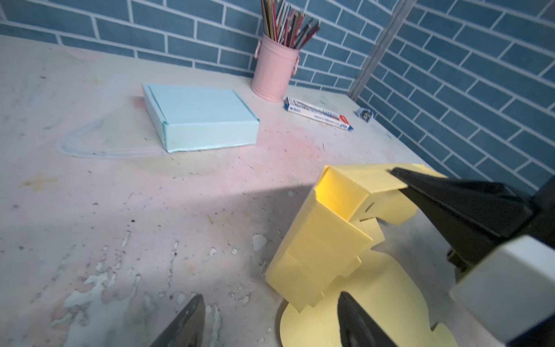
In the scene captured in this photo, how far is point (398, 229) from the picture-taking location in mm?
342

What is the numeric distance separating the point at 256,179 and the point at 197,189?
0.089 metres

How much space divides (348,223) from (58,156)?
31.4 cm

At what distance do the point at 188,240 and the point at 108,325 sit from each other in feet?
0.278

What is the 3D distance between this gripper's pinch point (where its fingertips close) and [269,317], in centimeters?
11.1

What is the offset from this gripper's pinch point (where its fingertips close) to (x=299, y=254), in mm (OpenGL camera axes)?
(23, 4, -54)

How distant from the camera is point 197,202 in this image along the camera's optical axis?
9.56 inches

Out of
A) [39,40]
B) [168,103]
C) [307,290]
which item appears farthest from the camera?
[39,40]

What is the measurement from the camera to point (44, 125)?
0.797 feet

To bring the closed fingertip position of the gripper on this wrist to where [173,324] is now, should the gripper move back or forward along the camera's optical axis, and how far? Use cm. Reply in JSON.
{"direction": "back", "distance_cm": 2.1}

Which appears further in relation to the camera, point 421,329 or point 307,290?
point 421,329

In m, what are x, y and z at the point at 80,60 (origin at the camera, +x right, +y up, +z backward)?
(-0.343, 0.219, -0.354)

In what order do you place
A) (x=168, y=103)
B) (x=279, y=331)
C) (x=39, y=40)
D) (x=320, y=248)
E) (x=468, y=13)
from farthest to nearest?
(x=468, y=13)
(x=39, y=40)
(x=168, y=103)
(x=279, y=331)
(x=320, y=248)

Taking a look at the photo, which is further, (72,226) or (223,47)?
(223,47)

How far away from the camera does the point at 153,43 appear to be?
44.7 centimetres

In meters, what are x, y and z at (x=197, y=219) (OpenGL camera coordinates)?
(-0.085, -0.032, -0.228)

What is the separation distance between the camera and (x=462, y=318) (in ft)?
0.861

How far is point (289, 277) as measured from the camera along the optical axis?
0.533 ft

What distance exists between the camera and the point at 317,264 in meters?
0.142

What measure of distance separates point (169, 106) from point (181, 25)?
29.9 cm

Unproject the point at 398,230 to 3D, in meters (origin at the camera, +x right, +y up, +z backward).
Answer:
(0.224, -0.067, -0.339)

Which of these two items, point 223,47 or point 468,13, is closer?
point 223,47

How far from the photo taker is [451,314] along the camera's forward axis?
26.0 cm

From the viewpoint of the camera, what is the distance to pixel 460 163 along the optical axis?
59.9 cm

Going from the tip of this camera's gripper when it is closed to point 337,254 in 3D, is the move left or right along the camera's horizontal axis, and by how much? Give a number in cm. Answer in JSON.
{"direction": "right", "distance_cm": 4.6}

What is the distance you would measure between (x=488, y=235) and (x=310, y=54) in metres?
0.677

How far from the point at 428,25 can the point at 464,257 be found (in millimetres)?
814
